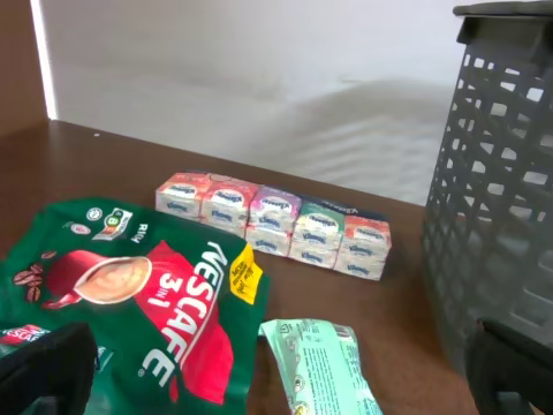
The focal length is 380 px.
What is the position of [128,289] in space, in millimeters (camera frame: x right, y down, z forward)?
(-100, 56, 257)

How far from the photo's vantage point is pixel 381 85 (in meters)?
0.55

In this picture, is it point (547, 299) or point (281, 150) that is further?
point (281, 150)

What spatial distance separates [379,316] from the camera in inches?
14.57

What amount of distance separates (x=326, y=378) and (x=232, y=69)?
484mm

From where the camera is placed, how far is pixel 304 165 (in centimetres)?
63.0

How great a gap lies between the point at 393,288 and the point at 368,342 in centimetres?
9.3

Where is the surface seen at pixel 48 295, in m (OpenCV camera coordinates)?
(-0.145, 0.057, 0.242)

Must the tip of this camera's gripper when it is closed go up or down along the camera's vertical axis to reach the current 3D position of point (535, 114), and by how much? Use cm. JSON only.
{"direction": "up", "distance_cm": 8.9}

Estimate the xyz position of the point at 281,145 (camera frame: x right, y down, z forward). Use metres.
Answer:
(0.009, -0.102, 0.625)

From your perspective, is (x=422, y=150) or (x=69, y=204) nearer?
(x=69, y=204)

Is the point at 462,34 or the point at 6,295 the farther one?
the point at 462,34

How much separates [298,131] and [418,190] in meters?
0.22

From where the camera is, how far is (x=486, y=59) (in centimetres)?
29.4

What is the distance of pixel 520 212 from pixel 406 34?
367mm

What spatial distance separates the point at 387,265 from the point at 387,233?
0.06 metres

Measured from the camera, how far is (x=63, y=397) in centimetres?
8.3

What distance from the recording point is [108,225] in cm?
32.4

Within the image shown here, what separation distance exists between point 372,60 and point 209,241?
378mm

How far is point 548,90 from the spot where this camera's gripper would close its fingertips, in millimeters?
213

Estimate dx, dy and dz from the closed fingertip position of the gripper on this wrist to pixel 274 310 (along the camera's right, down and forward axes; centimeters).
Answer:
(-0.3, 6.4, 26.0)

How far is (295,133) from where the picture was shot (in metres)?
0.61

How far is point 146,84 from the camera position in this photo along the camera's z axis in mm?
635

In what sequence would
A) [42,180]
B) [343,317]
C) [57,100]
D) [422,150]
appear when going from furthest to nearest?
[57,100] → [422,150] → [42,180] → [343,317]

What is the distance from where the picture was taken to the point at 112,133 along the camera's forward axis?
68.9cm

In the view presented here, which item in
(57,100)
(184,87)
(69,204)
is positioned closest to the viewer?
(69,204)

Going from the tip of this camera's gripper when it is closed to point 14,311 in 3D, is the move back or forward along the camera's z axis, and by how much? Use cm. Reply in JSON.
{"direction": "forward", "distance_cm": 13.4}
